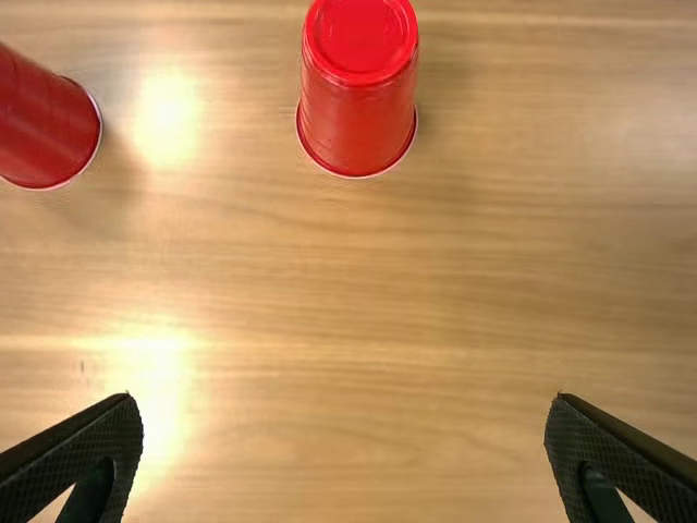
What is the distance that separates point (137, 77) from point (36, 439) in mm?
346

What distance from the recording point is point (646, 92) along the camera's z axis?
1.103 ft

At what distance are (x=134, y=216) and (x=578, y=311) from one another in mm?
353

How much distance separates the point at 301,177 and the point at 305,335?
0.123m

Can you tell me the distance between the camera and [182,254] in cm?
32.8

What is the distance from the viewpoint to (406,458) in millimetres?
314

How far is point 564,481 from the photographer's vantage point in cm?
8.7

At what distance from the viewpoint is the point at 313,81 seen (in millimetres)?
241

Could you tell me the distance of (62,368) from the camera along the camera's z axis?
32.2 centimetres

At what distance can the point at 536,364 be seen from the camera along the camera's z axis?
1.047ft

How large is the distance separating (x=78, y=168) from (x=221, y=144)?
0.115 meters

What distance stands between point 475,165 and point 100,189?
0.297 meters

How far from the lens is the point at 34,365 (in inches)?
12.68

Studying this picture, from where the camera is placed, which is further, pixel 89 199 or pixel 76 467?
pixel 89 199

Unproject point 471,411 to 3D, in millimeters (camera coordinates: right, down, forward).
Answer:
(97, 111, 317)

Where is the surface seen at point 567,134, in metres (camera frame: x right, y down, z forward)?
(0.180, -0.103, 0.334)

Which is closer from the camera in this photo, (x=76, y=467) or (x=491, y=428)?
(x=76, y=467)

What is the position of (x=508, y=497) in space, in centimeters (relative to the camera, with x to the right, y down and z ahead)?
(12.4, 17.4, 31.1)

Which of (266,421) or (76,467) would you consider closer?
(76,467)

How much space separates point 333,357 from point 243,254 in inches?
4.16

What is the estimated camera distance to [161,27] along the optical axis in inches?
13.56
